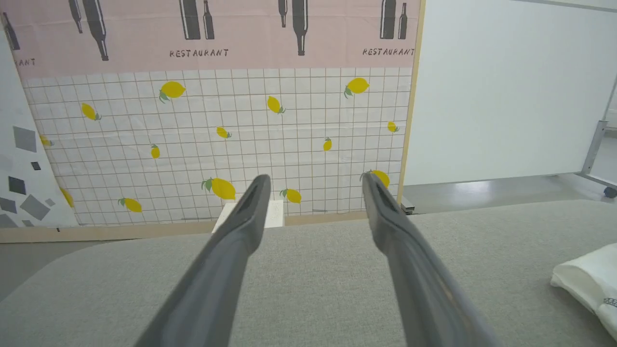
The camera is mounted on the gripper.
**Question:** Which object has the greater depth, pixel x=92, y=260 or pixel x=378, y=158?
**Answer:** pixel x=378, y=158

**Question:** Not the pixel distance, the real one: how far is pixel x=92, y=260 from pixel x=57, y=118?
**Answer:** approximately 70.8 cm

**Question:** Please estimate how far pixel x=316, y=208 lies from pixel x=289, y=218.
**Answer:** approximately 11.7 cm

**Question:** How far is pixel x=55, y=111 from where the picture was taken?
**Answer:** approximately 73.8 cm

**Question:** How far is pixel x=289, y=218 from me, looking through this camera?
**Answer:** approximately 97.2 cm

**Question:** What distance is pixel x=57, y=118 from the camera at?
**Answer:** approximately 74.9 cm

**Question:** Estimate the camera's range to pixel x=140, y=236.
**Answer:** approximately 94.7 cm

